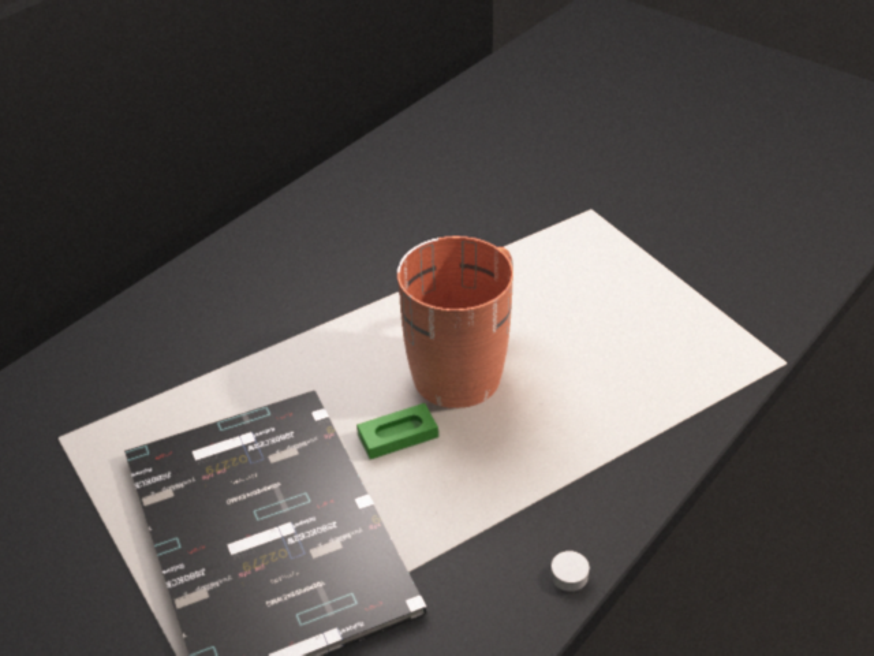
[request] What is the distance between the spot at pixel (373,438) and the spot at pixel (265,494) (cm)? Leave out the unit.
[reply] 10
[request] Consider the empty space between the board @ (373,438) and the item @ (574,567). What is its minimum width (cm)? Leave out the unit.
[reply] 16
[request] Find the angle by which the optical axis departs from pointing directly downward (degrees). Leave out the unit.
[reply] 48
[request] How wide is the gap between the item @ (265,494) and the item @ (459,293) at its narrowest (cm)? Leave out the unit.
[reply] 8
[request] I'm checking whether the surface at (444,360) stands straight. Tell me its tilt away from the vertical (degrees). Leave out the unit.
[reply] 3
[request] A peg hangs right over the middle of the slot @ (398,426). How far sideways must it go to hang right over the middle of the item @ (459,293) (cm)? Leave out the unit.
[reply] 9
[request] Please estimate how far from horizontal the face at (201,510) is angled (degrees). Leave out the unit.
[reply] 0
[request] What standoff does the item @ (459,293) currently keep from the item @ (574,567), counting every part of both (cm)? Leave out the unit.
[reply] 17
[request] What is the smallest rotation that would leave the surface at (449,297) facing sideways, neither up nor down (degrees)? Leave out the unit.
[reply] 4
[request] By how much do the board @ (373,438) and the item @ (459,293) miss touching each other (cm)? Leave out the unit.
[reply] 1
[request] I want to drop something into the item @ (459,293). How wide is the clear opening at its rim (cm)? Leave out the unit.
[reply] 9
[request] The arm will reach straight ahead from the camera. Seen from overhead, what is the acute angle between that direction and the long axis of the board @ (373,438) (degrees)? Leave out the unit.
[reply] 68
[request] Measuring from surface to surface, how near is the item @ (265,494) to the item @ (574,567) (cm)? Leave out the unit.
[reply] 10
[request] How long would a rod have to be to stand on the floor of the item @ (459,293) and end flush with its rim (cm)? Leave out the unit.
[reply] 12
